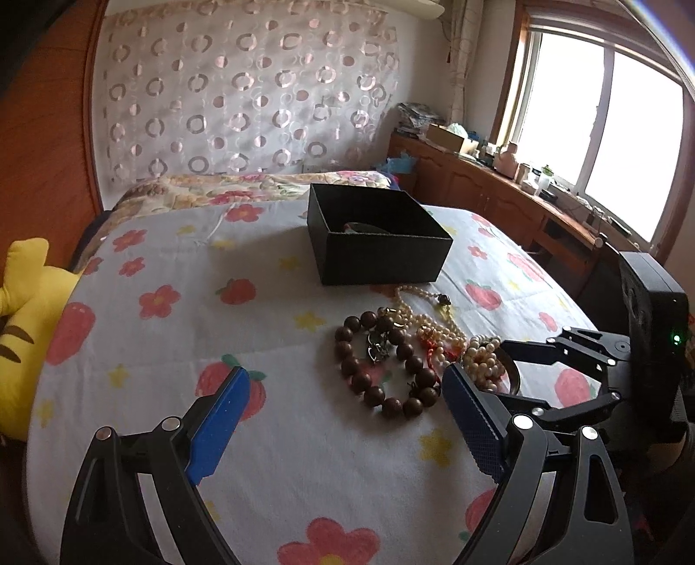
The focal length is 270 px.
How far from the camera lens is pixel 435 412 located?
16.9cm

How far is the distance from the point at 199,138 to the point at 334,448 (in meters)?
2.079

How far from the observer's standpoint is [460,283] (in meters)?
0.295

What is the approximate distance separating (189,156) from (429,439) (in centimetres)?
213.3

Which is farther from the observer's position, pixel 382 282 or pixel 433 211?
pixel 433 211

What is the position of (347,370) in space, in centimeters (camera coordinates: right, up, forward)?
(0.0, -5.1, 18.0)

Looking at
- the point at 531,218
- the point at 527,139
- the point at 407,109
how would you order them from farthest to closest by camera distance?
the point at 407,109 > the point at 527,139 > the point at 531,218

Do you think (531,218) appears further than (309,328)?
Yes

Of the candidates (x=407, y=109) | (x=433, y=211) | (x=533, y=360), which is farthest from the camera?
(x=407, y=109)

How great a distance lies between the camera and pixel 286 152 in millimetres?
1823

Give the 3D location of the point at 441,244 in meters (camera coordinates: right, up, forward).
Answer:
(0.092, 0.050, 0.247)

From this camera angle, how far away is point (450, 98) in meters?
1.625

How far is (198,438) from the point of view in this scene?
0.206 ft

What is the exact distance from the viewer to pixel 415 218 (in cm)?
30.8

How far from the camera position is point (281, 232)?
31.4 centimetres

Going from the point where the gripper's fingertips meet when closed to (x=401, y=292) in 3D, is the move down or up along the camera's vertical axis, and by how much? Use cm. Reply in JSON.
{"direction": "up", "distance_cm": 3.8}

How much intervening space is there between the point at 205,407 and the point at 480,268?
1.154ft

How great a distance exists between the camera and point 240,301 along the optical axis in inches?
8.63

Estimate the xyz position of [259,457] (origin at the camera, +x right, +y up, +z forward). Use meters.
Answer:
(-0.051, -0.094, 0.129)

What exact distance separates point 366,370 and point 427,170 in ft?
6.338

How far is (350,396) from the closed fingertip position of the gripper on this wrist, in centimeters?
5.3

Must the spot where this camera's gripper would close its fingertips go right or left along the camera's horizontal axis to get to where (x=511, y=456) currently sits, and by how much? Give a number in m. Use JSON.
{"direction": "right", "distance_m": 0.049}

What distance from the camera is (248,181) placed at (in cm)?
116.6

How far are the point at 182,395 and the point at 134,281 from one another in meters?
0.151

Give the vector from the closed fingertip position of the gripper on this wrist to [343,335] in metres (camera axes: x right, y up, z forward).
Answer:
(-0.003, 0.005, 0.069)

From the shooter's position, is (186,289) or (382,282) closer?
(186,289)

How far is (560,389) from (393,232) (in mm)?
281
